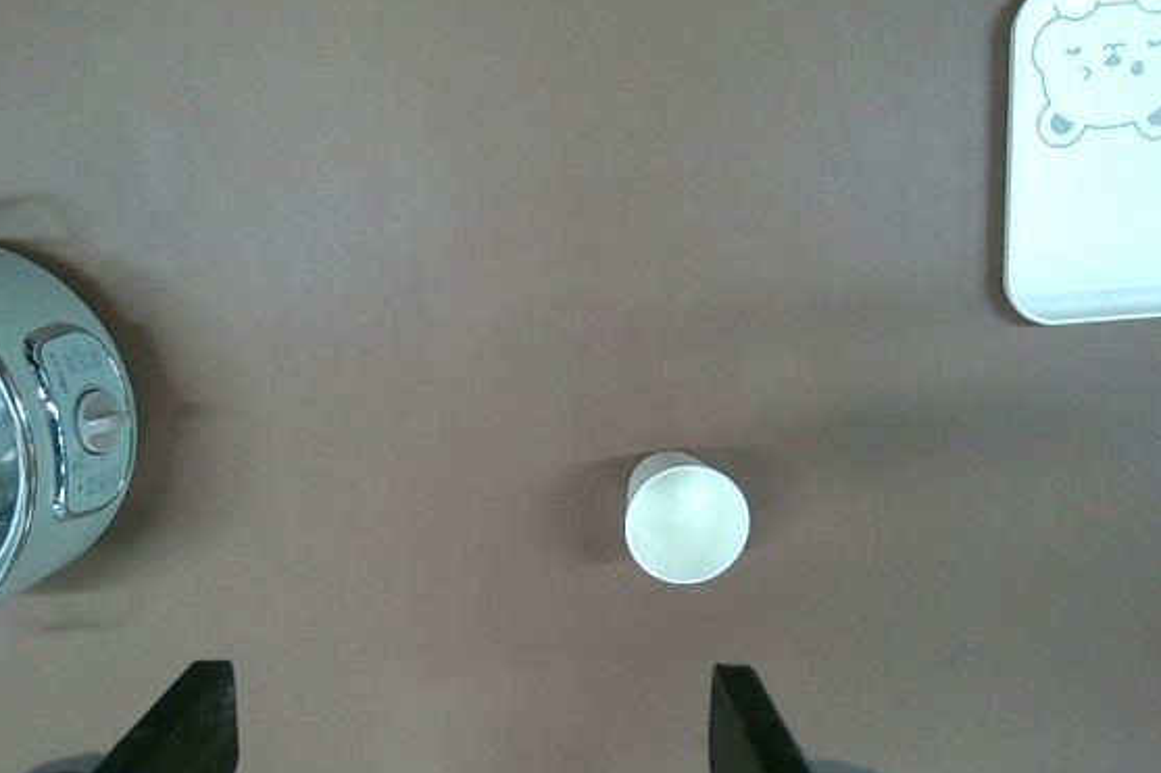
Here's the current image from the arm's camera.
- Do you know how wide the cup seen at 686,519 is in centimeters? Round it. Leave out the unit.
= 8
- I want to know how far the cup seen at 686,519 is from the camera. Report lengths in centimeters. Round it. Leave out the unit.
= 51
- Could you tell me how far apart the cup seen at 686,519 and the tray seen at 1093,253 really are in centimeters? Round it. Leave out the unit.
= 33
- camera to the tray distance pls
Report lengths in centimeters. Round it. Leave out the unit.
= 54
